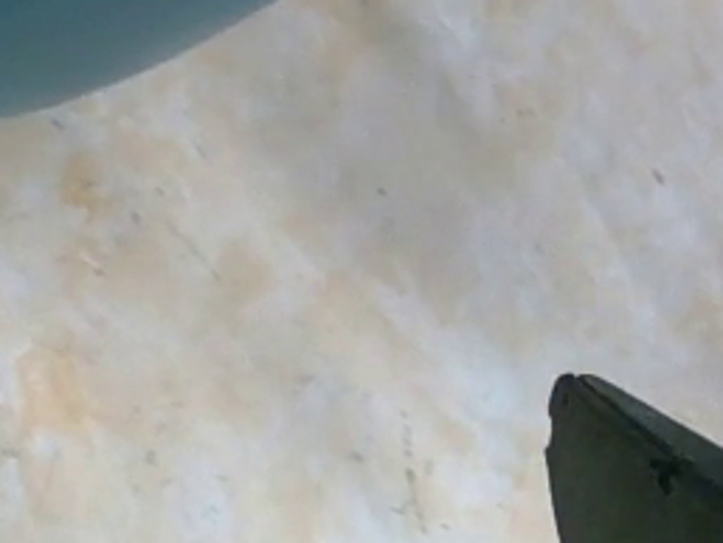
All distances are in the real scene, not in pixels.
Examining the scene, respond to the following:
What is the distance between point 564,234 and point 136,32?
26.3cm

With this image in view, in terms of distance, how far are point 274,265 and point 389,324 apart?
0.042 meters

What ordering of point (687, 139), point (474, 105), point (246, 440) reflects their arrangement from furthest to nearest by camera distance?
1. point (687, 139)
2. point (474, 105)
3. point (246, 440)

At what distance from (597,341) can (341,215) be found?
11.7cm

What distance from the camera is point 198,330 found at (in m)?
0.286

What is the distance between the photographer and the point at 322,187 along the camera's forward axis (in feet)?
1.096

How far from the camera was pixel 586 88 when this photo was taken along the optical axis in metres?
0.454

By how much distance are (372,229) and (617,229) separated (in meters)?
0.128

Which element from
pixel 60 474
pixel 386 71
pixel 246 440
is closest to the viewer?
pixel 60 474

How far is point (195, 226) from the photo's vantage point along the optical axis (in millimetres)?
296

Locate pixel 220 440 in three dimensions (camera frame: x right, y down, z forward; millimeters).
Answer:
(-33, 39, 282)

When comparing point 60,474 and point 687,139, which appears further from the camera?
point 687,139

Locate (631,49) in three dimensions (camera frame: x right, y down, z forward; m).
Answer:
(0.103, -0.087, 0.489)

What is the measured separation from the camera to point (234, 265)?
0.989 ft

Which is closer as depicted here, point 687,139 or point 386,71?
point 386,71

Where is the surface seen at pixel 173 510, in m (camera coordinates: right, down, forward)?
(-0.042, 0.053, 0.267)

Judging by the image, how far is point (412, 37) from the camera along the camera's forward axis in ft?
1.261

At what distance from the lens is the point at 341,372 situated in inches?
12.53

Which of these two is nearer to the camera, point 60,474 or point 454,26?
point 60,474

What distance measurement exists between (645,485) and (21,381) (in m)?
0.159

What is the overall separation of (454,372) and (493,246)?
5.1 centimetres

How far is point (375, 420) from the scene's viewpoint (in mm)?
323

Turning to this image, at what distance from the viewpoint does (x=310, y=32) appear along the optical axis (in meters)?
0.349
